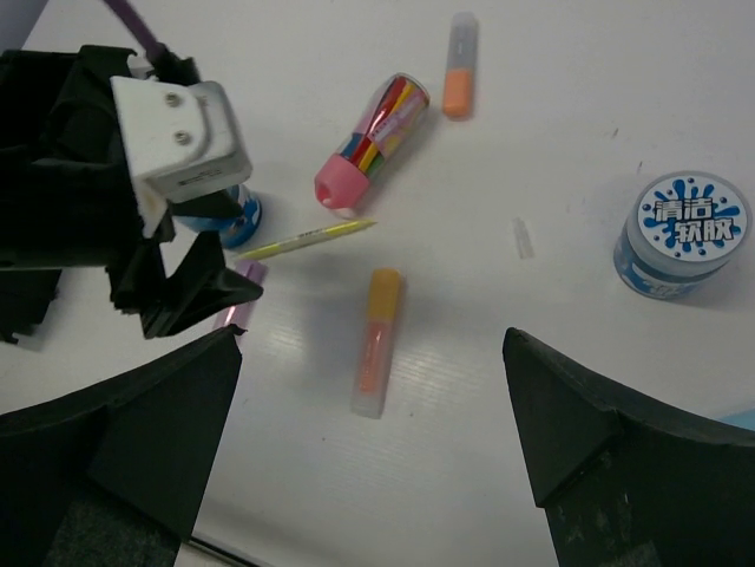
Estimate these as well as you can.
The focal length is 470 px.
**Question:** Along the gripper's forward direction, how far do the fingertips have left to the pink-orange highlighter seen at (371,386)?
(A) 203 millimetres
(B) 88 millimetres
(C) 134 millimetres
**Answer:** (B)

**Question:** Determine the axial distance between the fingertips and the yellow pen seen at (336,230).
(A) 480 millimetres
(B) 223 millimetres
(C) 103 millimetres
(D) 48 millimetres
**Answer:** (B)

**Question:** What lateral correction lines the TCP up with the yellow pen seen at (336,230)?
(A) 42 millimetres to the right
(B) 42 millimetres to the left
**Answer:** (B)

